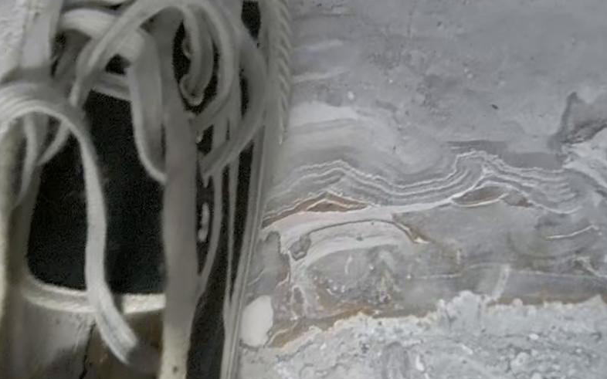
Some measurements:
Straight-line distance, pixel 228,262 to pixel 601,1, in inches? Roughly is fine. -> 6
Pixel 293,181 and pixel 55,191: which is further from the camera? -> pixel 293,181
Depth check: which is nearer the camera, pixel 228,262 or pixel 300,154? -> pixel 228,262
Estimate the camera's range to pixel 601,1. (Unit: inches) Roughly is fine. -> 9
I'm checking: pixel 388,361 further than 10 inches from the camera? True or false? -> false
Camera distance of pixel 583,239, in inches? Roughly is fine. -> 8
